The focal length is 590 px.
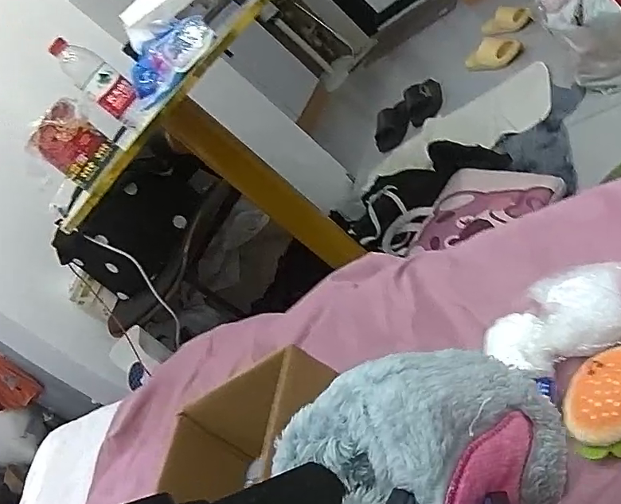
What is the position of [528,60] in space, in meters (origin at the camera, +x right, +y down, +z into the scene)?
(0.597, -0.578, 1.588)

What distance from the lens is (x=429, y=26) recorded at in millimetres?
2486

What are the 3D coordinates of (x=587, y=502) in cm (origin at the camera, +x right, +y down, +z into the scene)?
(13.1, 12.0, 24.5)

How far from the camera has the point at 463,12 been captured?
229.3cm

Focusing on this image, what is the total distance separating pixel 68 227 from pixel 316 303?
52.8 cm

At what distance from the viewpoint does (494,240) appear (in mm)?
433

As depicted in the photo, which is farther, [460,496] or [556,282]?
[556,282]

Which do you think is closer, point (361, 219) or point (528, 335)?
point (528, 335)

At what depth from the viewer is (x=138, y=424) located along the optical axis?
77.7cm

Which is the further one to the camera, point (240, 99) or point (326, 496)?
point (240, 99)

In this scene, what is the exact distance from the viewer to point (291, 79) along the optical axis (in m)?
2.829

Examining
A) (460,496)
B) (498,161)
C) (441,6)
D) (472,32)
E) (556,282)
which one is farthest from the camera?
(441,6)

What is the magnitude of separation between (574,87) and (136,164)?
42.56 inches

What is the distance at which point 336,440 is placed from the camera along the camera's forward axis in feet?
0.475

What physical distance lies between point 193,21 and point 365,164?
3.964 ft

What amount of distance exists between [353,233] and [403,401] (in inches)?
47.95

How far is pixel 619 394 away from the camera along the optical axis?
0.806 feet

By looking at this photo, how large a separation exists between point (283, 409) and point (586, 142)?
1.067 m

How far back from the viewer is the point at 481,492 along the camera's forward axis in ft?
0.388

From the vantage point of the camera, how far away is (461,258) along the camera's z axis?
1.459 feet

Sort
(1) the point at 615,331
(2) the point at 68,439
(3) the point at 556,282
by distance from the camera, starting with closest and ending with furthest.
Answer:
(1) the point at 615,331
(3) the point at 556,282
(2) the point at 68,439

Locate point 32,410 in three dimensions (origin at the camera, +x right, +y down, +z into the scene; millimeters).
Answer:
(-1211, 597, 2263)

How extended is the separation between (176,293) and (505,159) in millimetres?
829
